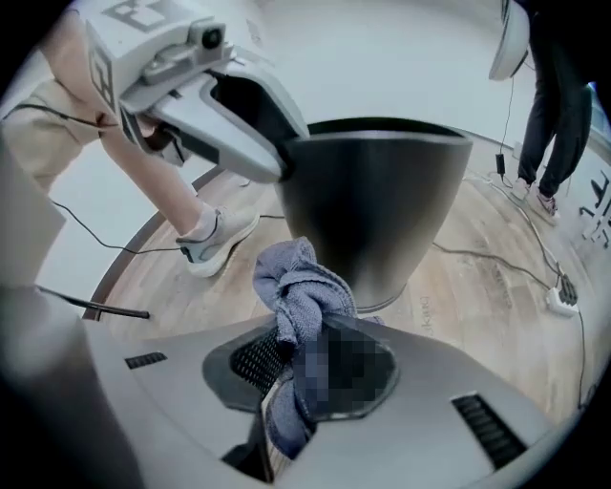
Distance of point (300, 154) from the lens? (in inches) Close to 3.3 in.
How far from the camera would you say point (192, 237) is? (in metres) The depth is 0.275 m.
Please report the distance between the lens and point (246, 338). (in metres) Estimated at 0.062 m.
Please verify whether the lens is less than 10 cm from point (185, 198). No
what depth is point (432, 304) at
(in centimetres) Its depth is about 20.0 cm.
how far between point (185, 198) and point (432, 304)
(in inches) Roughly 21.4 in in a straight line.
